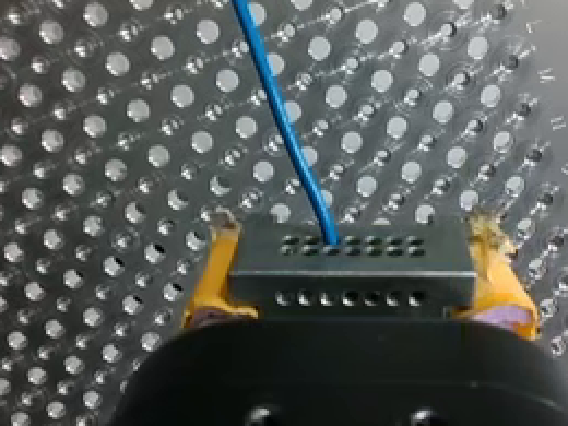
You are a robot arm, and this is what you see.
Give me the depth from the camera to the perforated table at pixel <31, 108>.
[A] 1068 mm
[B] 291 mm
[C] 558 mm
B
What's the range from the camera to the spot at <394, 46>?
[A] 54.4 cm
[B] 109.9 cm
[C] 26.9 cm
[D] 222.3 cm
C
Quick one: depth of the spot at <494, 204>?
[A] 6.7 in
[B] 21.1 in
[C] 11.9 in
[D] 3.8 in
C
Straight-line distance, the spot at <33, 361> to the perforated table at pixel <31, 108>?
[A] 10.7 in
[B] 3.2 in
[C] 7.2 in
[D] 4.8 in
D
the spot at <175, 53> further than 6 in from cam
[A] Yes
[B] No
A
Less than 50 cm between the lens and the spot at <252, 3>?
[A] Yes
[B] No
A
